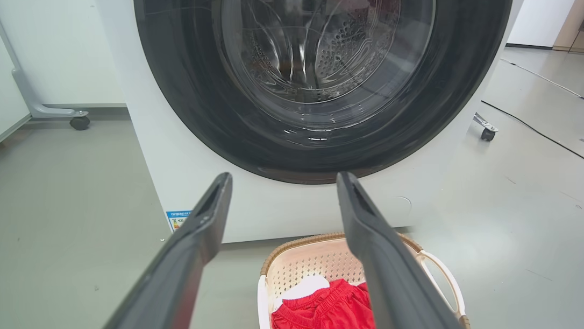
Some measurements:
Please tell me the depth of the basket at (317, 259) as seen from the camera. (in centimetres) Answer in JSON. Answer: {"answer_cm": 50}
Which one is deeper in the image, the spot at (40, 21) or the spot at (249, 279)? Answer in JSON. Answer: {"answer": "spot at (40, 21)"}
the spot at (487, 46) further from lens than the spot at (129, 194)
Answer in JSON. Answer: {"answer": false}
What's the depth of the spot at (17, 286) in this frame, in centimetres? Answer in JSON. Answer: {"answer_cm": 49}
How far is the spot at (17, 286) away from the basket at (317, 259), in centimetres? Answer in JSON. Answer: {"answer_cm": 63}
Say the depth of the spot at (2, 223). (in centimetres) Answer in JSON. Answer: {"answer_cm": 61}
